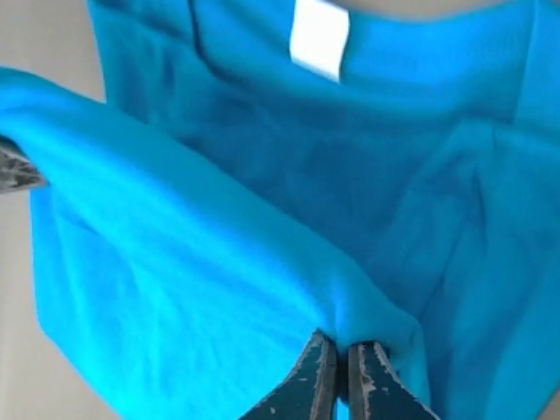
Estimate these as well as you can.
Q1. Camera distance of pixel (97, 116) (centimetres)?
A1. 21.4 centimetres

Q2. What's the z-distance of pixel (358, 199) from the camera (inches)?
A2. 9.3 inches

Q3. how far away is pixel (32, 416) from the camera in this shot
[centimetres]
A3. 42.5 centimetres

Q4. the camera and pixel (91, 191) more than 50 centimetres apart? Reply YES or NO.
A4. NO

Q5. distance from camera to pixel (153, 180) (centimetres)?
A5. 19.0 centimetres

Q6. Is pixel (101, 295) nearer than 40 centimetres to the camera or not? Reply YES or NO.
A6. YES

